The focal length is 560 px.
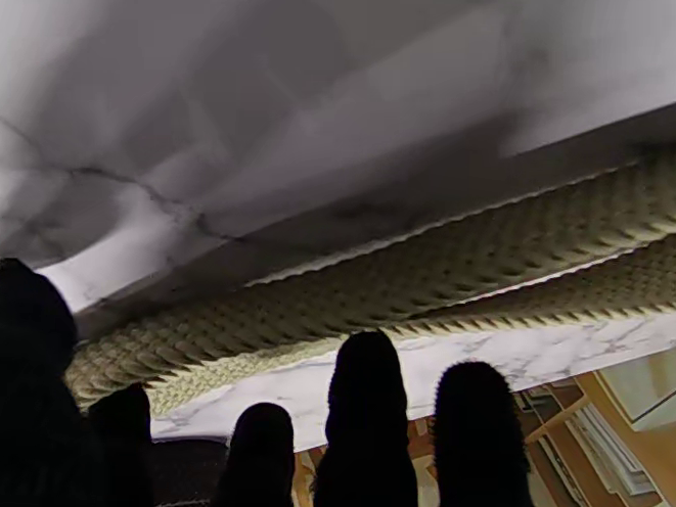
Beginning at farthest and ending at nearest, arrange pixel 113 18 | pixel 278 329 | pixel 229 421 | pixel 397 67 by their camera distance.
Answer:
pixel 229 421 > pixel 278 329 > pixel 397 67 > pixel 113 18

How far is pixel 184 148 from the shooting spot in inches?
3.78

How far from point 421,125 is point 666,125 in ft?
0.205

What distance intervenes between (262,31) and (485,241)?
0.227 ft

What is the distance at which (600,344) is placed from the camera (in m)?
0.333

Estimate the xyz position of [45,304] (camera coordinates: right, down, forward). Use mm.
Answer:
(-47, 8, 82)

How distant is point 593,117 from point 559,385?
624 millimetres

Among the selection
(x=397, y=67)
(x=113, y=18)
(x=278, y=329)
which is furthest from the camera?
(x=278, y=329)

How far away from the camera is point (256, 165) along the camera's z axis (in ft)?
0.349

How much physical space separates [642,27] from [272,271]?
8.6 centimetres

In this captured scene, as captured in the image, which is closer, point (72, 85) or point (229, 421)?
point (72, 85)

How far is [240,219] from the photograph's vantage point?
0.395 feet

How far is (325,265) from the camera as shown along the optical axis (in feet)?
0.486

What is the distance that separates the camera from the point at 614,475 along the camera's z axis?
63.1 centimetres

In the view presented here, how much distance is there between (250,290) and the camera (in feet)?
0.435

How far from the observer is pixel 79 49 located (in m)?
0.072

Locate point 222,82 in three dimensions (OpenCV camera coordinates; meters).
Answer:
(-0.018, -0.026, 0.086)

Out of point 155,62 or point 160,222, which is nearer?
point 155,62

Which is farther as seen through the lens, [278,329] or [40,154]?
[278,329]

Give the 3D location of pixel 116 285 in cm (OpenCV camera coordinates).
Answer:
(-5.2, 0.7, 12.4)

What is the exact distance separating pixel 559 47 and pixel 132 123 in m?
0.073

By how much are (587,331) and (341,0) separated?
257mm

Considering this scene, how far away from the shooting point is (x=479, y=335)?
263 mm
